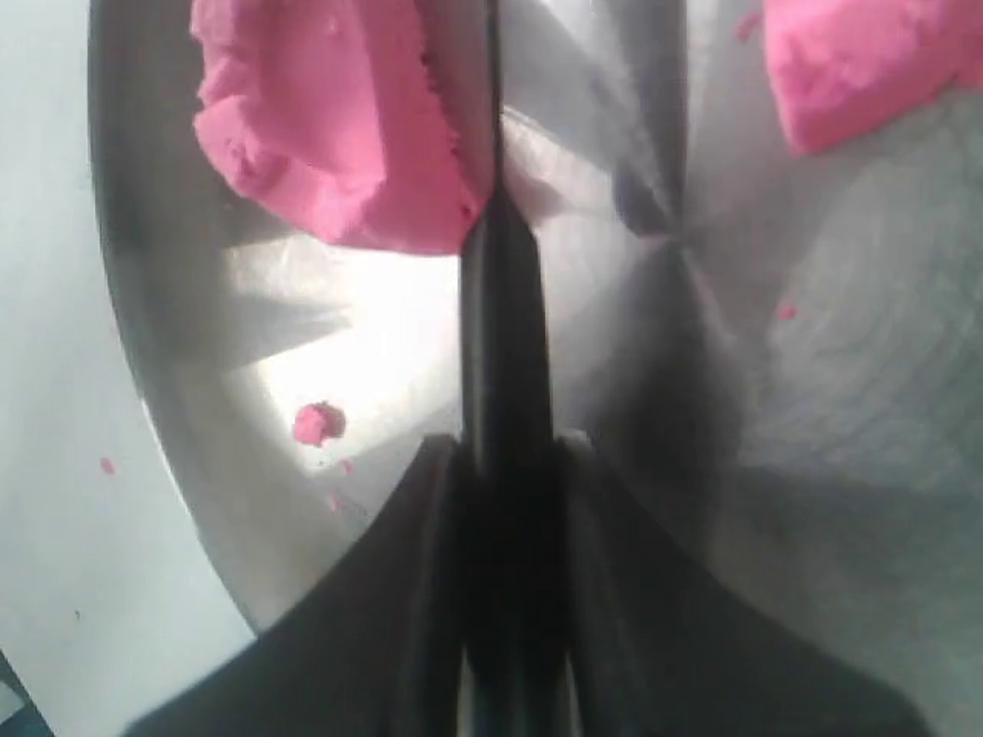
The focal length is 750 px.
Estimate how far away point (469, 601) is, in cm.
7.7
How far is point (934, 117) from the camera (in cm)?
9.6
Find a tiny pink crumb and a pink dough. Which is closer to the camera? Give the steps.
Tiny pink crumb: pixel (318, 421), depth ≈ 16.3 cm
Pink dough: pixel (323, 123), depth ≈ 11.8 cm
Depths: 11.8 < 16.3
Closer: pink dough
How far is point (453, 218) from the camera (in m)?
0.121
